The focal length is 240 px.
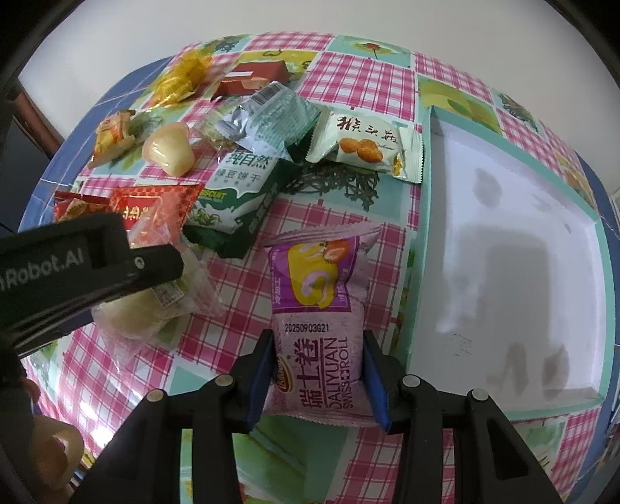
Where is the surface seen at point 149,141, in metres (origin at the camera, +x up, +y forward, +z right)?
(0.107, 0.138, -0.135)

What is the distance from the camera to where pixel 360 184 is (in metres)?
0.17

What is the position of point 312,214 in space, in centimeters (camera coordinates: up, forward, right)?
(3.9, 15.7, -0.1)

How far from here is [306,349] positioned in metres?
0.10

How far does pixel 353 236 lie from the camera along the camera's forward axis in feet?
0.36

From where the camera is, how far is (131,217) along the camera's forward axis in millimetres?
150

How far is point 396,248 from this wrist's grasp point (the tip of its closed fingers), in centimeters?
7.7

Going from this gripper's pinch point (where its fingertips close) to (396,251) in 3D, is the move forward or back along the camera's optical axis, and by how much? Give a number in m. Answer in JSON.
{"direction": "forward", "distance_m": 0.019}

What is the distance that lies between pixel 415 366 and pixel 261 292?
0.341 ft

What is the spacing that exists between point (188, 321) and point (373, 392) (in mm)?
118

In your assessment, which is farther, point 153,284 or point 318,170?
point 318,170

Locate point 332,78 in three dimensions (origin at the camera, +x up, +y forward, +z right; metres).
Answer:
(0.217, 0.202, 0.020)

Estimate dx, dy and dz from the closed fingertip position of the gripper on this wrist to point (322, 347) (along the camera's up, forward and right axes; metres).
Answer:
(0.006, -0.035, 0.002)

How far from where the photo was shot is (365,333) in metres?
0.11

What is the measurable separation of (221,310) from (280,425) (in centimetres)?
7.8

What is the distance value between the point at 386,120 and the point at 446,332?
0.19 m

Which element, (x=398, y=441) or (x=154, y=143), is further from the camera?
(x=154, y=143)

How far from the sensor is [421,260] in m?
0.12

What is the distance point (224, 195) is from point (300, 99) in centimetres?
10.5

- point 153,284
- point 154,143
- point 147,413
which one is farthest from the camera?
point 154,143

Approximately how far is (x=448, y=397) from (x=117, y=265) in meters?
0.11

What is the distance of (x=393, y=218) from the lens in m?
0.15

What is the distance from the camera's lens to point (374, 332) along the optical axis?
0.14 metres

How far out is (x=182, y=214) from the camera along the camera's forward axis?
151 millimetres

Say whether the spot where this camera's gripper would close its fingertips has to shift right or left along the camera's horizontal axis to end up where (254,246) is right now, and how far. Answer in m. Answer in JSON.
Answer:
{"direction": "left", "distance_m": 0.040}

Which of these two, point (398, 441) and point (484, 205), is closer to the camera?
point (398, 441)

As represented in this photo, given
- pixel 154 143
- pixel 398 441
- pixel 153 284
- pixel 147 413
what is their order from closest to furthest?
pixel 147 413 → pixel 153 284 → pixel 398 441 → pixel 154 143
